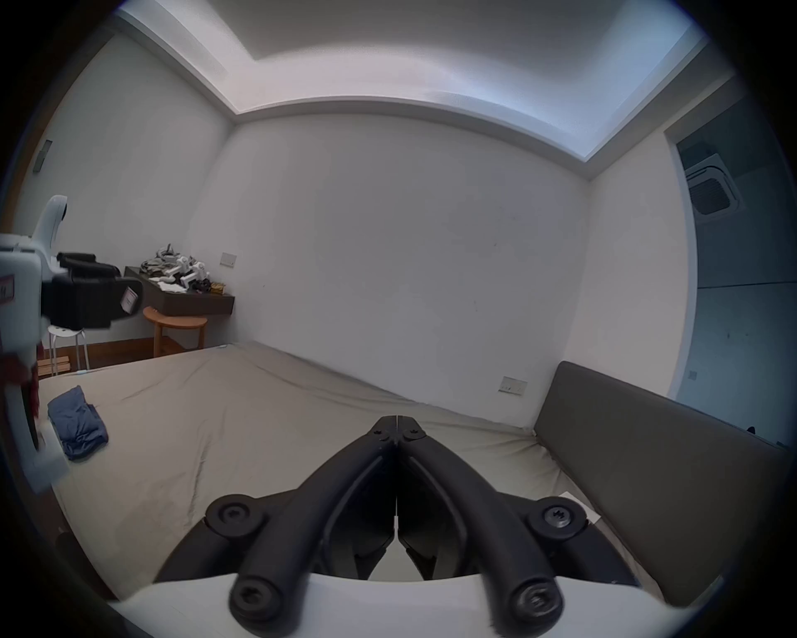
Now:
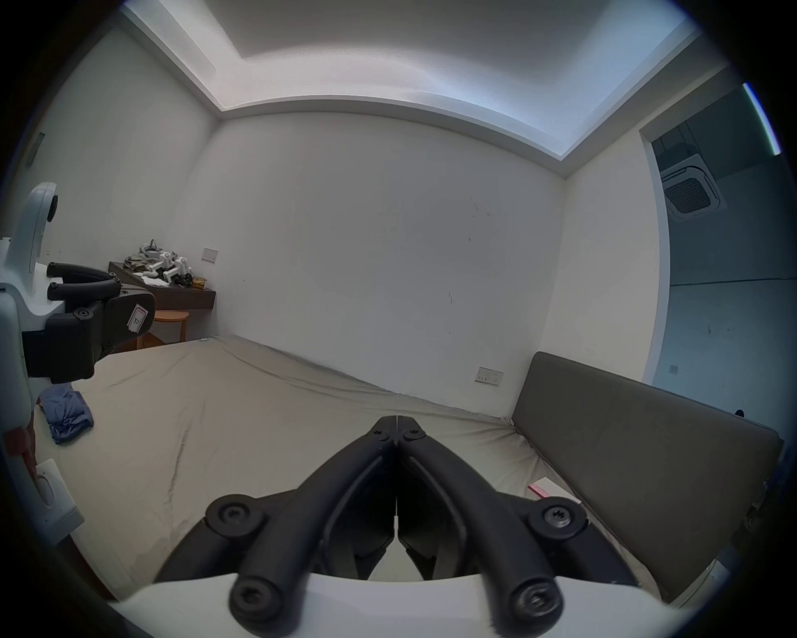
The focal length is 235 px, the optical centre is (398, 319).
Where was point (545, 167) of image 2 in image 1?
[569, 169]
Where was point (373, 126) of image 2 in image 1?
[393, 128]
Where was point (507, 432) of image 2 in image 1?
[530, 443]
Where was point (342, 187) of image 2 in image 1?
[362, 191]
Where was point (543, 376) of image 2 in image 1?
[566, 386]
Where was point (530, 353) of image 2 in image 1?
[554, 363]
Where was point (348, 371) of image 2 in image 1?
[370, 379]
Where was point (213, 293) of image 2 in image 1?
[232, 298]
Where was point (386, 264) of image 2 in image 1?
[409, 271]
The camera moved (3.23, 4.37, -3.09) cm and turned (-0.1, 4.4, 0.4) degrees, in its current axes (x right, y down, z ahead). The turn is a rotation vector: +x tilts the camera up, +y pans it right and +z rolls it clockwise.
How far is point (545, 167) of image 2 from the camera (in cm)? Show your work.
Same point in image 1: (569, 169)
Lens distortion: too large to triangulate
Depth ≈ 133.0 cm
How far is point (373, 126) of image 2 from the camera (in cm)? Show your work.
Same point in image 1: (393, 128)
Lens distortion: too large to triangulate
Depth ≈ 135.0 cm
